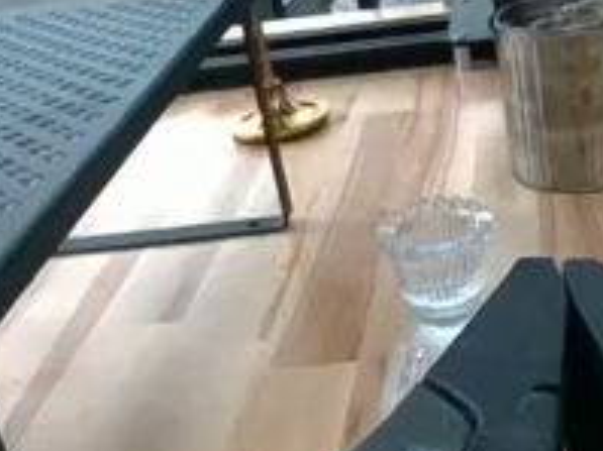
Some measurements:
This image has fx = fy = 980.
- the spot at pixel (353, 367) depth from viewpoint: 430 mm
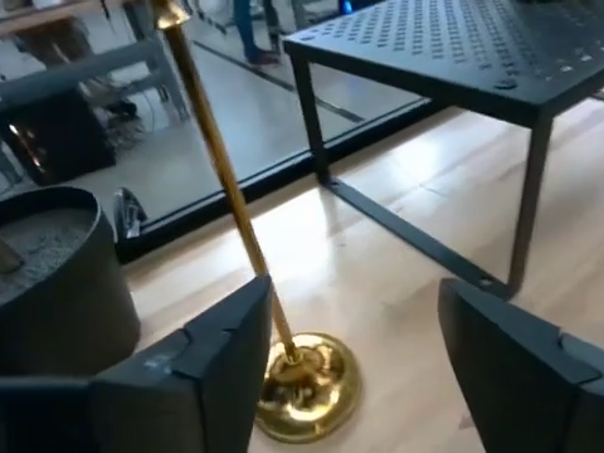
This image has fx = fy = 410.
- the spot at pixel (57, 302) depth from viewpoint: 216 mm
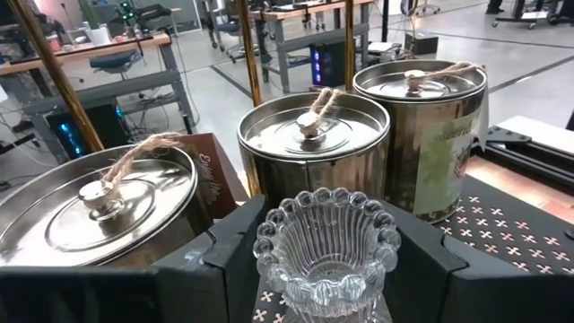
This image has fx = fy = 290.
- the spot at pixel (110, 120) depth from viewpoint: 2237 mm
